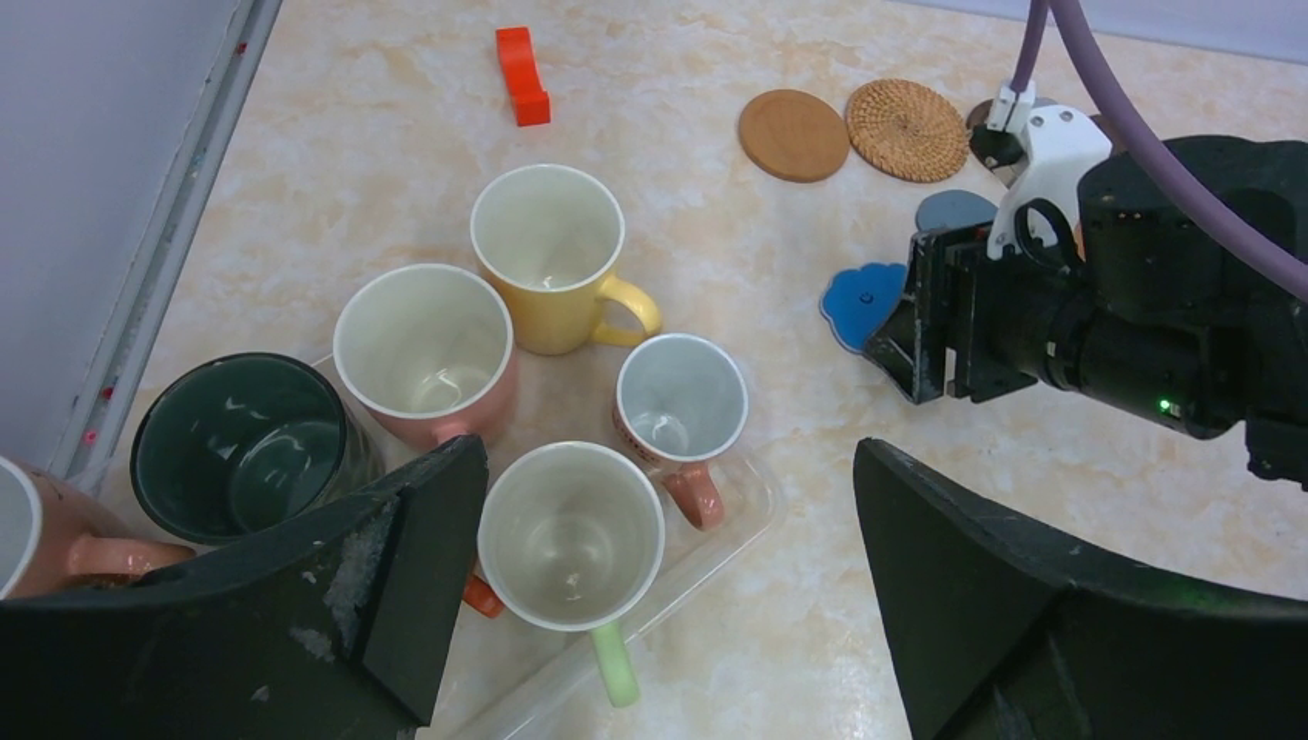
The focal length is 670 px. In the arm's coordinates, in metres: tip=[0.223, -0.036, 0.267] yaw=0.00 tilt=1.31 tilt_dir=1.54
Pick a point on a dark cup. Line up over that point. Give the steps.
Dark cup: at (252, 447)
Spot straight below the gripper: (605, 587)
Error right in the picture ~ -0.198 m
Error up in the picture ~ 0.069 m
Picture right, in the arm's axes = (cos(yaw), sin(yaw)) = (cos(0.00), sin(0.00)) = (1.000, 0.000)
Picture up, in the arm's axes = (-sin(yaw), cos(yaw)) = (0.000, 1.000)
Move = error right * picture right + error up * picture up = -0.198 * (1.000, 0.000) + 0.069 * (0.000, 1.000) = (-0.198, 0.069) m
Goal = tip + move = (0.223, -0.036) + (-0.198, 0.069) = (0.025, 0.033) m
Distance to move = sqrt((-0.198)**2 + 0.069**2) = 0.210 m
Lined up before the move (within 0.02 m)? 0.210 >= 0.02, so no
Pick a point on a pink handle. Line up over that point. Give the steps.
Pink handle: at (693, 489)
Spot straight below the gripper: (605, 587)
Error right in the picture ~ 0.040 m
Error up in the picture ~ 0.044 m
Picture right, in the arm's axes = (cos(yaw), sin(yaw)) = (cos(0.00), sin(0.00)) = (1.000, 0.000)
Picture up, in the arm's axes = (-sin(yaw), cos(yaw)) = (0.000, 1.000)
Move = error right * picture right + error up * picture up = 0.040 * (1.000, 0.000) + 0.044 * (0.000, 1.000) = (0.040, 0.044) m
Goal = tip + move = (0.223, -0.036) + (0.040, 0.044) = (0.263, 0.008) m
Distance to move = sqrt(0.040**2 + 0.044**2) = 0.059 m
Lined up before the move (within 0.02 m)? 0.059 >= 0.02, so no
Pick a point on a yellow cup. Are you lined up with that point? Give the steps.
Yellow cup: at (546, 215)
Spot straight below the gripper: (605, 587)
Error right in the picture ~ -0.046 m
Error up in the picture ~ 0.202 m
Picture right, in the arm's axes = (cos(yaw), sin(yaw)) = (cos(0.00), sin(0.00)) = (1.000, 0.000)
Picture up, in the arm's axes = (-sin(yaw), cos(yaw)) = (0.000, 1.000)
Move = error right * picture right + error up * picture up = -0.046 * (1.000, 0.000) + 0.202 * (0.000, 1.000) = (-0.046, 0.202) m
Goal = tip + move = (0.223, -0.036) + (-0.046, 0.202) = (0.177, 0.166) m
Distance to move = sqrt((-0.046)**2 + 0.202**2) = 0.207 m
Lined up (within 0.02 m)? 0.207 >= 0.02, so no
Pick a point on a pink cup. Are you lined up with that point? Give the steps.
Pink cup: at (65, 546)
Spot straight below the gripper: (605, 587)
Error right in the picture ~ -0.229 m
Error up in the picture ~ 0.003 m
Picture right, in the arm's axes = (cos(yaw), sin(yaw)) = (cos(0.00), sin(0.00)) = (1.000, 0.000)
Picture up, in the arm's axes = (-sin(yaw), cos(yaw)) = (0.000, 1.000)
Move = error right * picture right + error up * picture up = -0.229 * (1.000, 0.000) + 0.003 * (0.000, 1.000) = (-0.229, 0.003) m
Goal = tip + move = (0.223, -0.036) + (-0.229, 0.003) = (-0.006, -0.033) m
Distance to move = sqrt((-0.229)**2 + 0.003**2) = 0.229 m
Lined up (within 0.02 m)? 0.229 >= 0.02, so no
